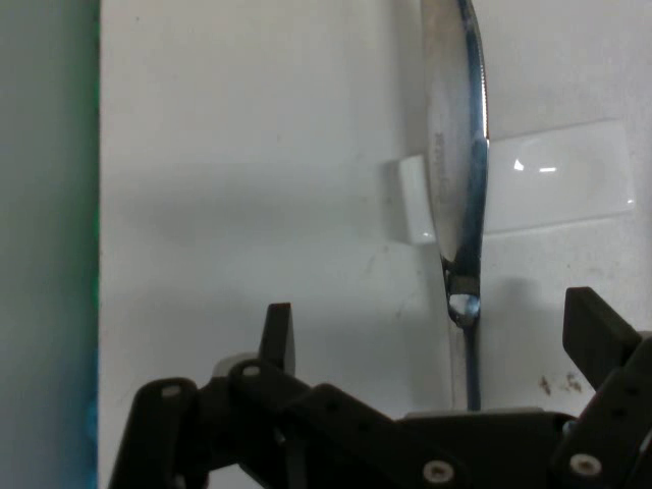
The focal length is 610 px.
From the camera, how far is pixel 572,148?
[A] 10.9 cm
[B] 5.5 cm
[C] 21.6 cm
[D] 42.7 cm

C

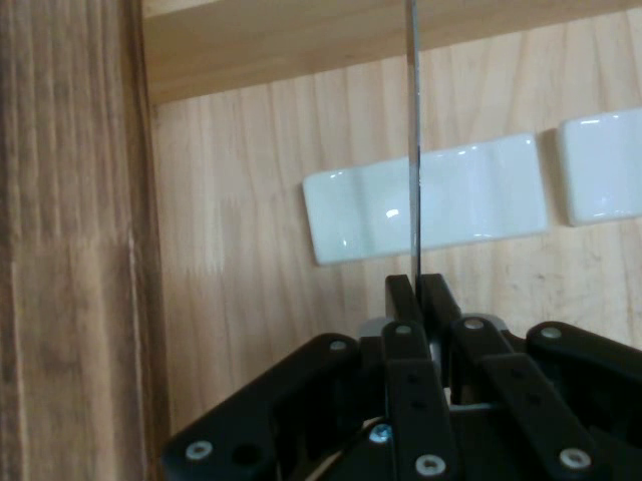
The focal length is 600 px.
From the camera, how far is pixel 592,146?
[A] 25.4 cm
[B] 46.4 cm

A

